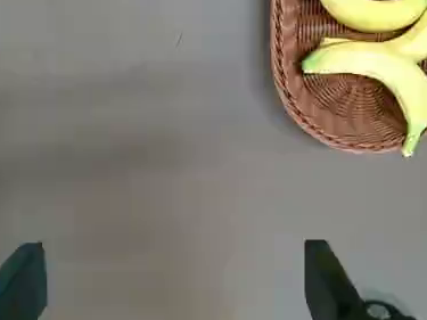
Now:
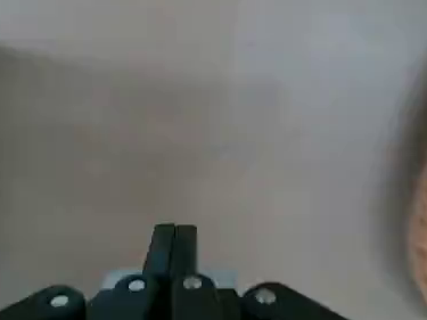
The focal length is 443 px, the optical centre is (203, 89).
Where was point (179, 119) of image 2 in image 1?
[88, 60]
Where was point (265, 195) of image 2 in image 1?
[171, 95]
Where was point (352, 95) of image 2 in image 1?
[207, 0]
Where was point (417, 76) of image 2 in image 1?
out of view
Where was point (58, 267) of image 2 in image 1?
[38, 203]
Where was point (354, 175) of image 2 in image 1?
[229, 58]
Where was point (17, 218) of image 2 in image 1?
out of view
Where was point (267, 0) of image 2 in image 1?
out of view
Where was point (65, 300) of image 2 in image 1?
on the gripper
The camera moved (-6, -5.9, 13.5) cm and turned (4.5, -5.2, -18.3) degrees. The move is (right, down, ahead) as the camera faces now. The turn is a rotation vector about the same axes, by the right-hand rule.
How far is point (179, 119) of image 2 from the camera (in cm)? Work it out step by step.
In image 1: (88, 60)
Lens distortion: small
Without the rotation = (88, 60) rotated by (-4.5, 5.2, 18.3) degrees = (139, 67)
Parallax in y = 67 - 119 = -52 px
Pixels from centre = 67 - 89 = -22 px
Depth = (focal length · move down - pixels from centre · move ahead) / parallax = (443 · (-5.9) - (-22) · 13.5) / (-52) = (-2613.7 - (-297)) / (-52) = -2316.7 / (-52) = 44.6 cm
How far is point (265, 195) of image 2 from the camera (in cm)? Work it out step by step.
In image 1: (171, 95)
Lens distortion: small
Without the rotation = (171, 95) rotated by (-4.5, 5.2, 18.3) degrees = (205, 125)
Parallax in y = 125 - 195 = -70 px
Pixels from centre = 125 - 89 = 36 px
Depth = (focal length · move down - pixels from centre · move ahead) / parallax = (443 · (-5.9) - 36 · 13.5) / (-70) = (-2613.7 - 486) / (-70) = -3099.7 / (-70) = 44.3 cm
